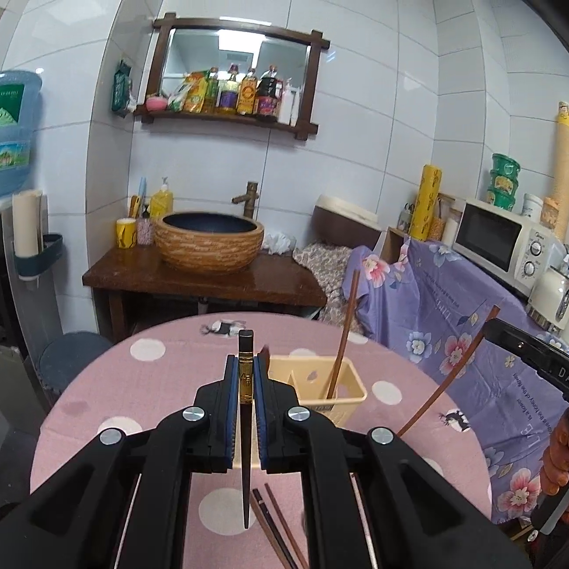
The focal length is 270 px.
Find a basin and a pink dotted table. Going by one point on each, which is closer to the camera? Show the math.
Basin: at (208, 239), depth: about 75.5 cm
Pink dotted table: at (141, 385), depth: about 41.6 cm
Comparison: 41.6 < 75.5
Answer: pink dotted table
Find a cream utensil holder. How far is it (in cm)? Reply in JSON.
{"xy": [342, 385], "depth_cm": 30.4}
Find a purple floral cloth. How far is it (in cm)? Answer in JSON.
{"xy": [443, 307], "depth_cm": 80.9}
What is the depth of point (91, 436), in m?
0.302
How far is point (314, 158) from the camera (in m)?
1.059
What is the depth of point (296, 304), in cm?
83.4
